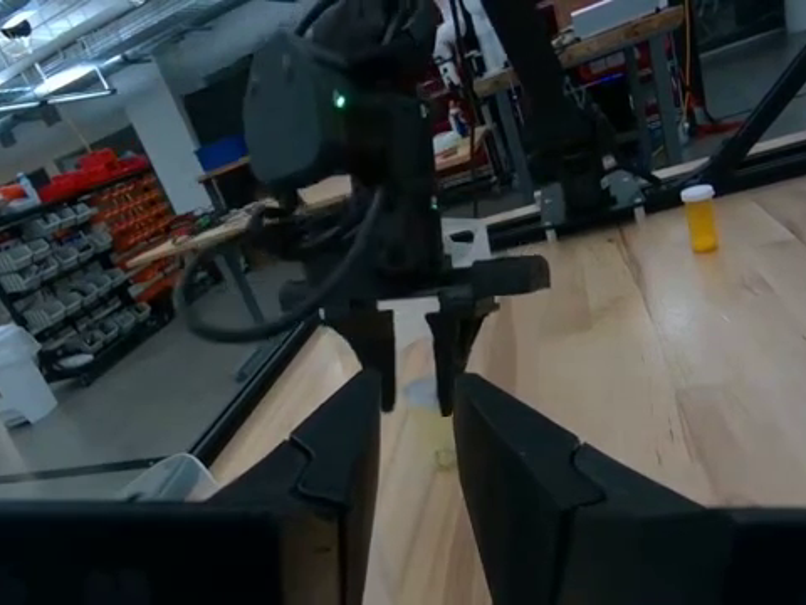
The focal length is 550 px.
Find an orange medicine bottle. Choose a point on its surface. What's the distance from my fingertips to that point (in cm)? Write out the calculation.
Where the fingertips would meet: at (427, 402), depth ≈ 11.0 cm
Orange medicine bottle: at (699, 195), depth ≈ 51.0 cm
Ahead = object depth − fingertip depth = 51.0 − 11.0 = 40.0 cm
Right of the fingertips ≈ 29.5 cm
Down from the fingertips ≈ -12.5 cm
Distance = √(ahead² + right² + down²) = √(40.0² + 29.5² + (-12.5)²) = 51.2 cm
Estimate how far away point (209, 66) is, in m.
5.301
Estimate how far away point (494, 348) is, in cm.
50.6
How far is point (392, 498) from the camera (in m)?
0.369
